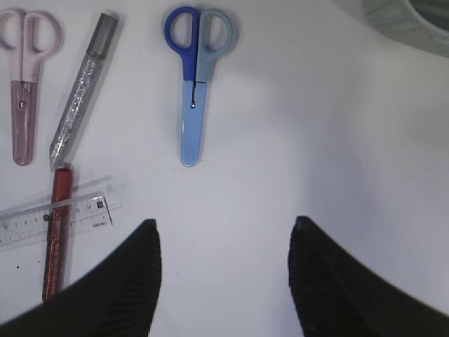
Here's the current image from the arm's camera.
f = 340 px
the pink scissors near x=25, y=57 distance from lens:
27.7cm
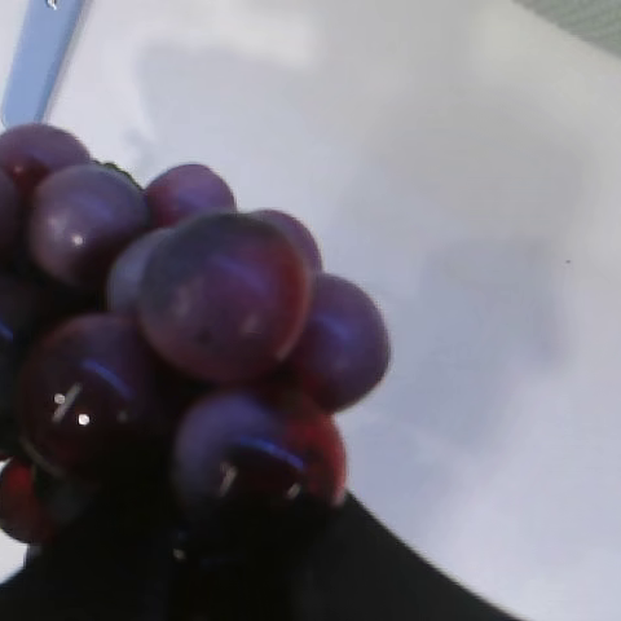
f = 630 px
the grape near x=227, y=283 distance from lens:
7.7cm
